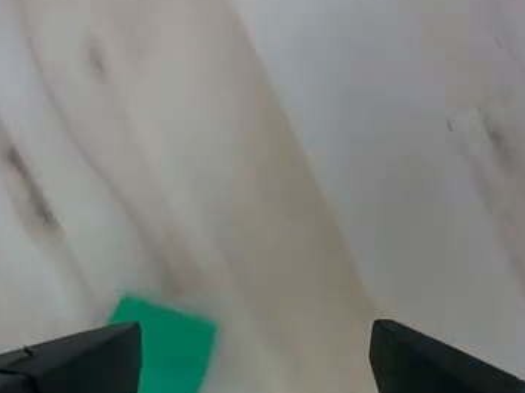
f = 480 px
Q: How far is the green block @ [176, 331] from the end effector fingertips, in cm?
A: about 4 centimetres
